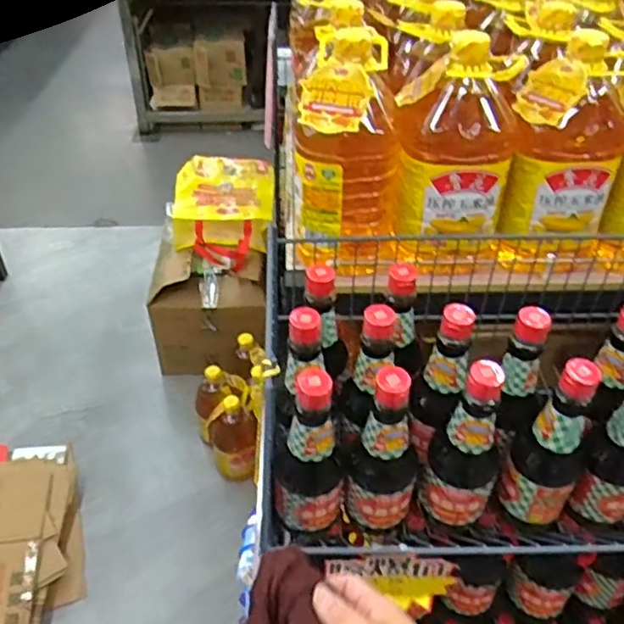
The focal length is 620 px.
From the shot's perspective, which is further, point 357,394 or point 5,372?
point 5,372

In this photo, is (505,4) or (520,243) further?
(505,4)

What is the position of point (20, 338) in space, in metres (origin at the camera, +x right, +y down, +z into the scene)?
(-0.953, 0.087, 2.021)

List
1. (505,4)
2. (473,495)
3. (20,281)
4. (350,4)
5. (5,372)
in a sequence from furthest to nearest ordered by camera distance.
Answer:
(20,281), (5,372), (505,4), (350,4), (473,495)

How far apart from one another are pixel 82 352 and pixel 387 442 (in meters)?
1.54

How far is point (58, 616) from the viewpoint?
135.4 centimetres

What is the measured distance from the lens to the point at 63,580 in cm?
140.0

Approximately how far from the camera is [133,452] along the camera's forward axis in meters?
1.72

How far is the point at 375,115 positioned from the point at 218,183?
43.11 inches

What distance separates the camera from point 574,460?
763 mm

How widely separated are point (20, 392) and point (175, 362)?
470 mm

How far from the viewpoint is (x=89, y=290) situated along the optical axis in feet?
7.21

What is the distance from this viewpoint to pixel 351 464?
73.9 centimetres

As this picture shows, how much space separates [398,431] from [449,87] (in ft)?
1.46

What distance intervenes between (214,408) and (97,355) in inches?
23.15

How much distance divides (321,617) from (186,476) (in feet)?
4.24

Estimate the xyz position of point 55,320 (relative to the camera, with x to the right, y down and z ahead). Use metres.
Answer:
(-0.867, 0.027, 2.088)

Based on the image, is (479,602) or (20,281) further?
(20,281)

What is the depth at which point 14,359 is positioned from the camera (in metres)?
1.95

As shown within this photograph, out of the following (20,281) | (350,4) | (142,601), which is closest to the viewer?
(350,4)

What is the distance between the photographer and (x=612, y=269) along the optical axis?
0.93 meters

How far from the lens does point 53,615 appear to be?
4.445 feet

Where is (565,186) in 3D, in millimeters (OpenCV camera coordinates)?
(350, -172, 851)
